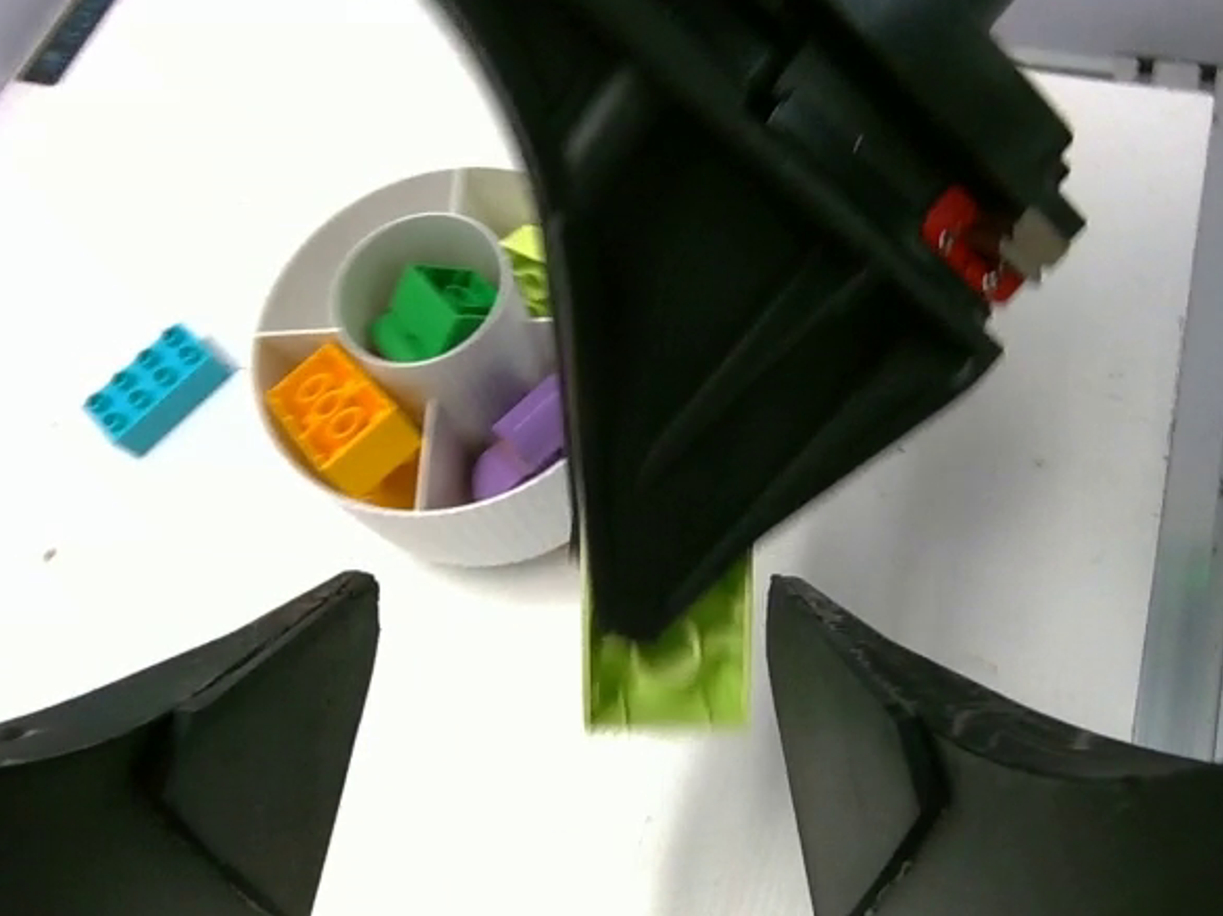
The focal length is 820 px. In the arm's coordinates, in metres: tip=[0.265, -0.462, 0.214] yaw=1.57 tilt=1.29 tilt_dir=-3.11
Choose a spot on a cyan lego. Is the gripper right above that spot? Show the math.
Cyan lego: at (180, 370)
Where the gripper would land: (650, 732)
Error right in the picture ≈ -0.229 m
Error up in the picture ≈ 0.174 m
Picture right, in the arm's axes = (cos(yaw), sin(yaw)) = (cos(1.57), sin(1.57)) = (0.001, 1.000)
Picture up, in the arm's axes = (-sin(yaw), cos(yaw)) = (-1.000, 0.001)
Move = error right · picture right + error up · picture up = -0.229 · (0.001, 1.000) + 0.174 · (-1.000, 0.001) = (-0.174, -0.229) m
Target = tip + move = (0.265, -0.462) + (-0.174, -0.229) = (0.091, -0.691) m
Length of the move = √((-0.174)² + (-0.229)²) = 0.288 m
Lined up (within 0.02 m)? 0.288 ≥ 0.02, so no
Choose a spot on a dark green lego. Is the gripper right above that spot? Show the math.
Dark green lego: at (439, 307)
Where the gripper would land: (650, 732)
Error right in the picture ≈ -0.062 m
Error up in the picture ≈ 0.128 m
Picture right, in the arm's axes = (cos(yaw), sin(yaw)) = (cos(1.57), sin(1.57)) = (0.001, 1.000)
Picture up, in the arm's axes = (-sin(yaw), cos(yaw)) = (-1.000, 0.001)
Move = error right · picture right + error up · picture up = -0.062 · (0.001, 1.000) + 0.128 · (-1.000, 0.001) = (-0.128, -0.062) m
Target = tip + move = (0.265, -0.462) + (-0.128, -0.062) = (0.137, -0.524) m
Length of the move = √((-0.128)² + (-0.062)²) = 0.142 m
Lined up (within 0.02 m)? 0.142 ≥ 0.02, so no
